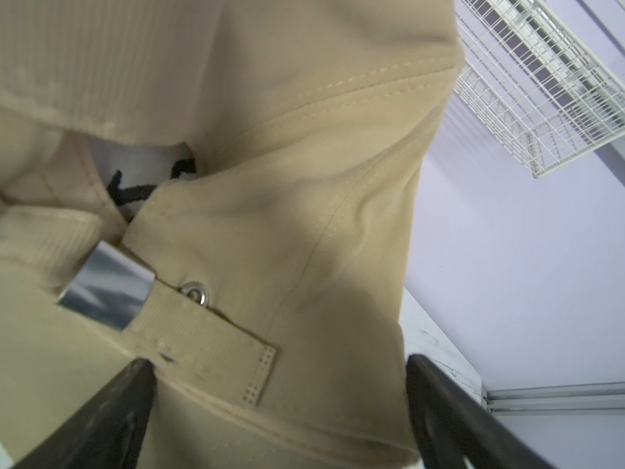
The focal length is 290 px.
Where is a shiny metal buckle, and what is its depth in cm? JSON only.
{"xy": [106, 289], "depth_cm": 8.7}
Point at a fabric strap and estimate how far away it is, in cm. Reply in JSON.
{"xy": [208, 340], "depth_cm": 9.5}
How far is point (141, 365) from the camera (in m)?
0.088
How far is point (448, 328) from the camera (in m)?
0.615
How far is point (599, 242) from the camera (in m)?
0.410
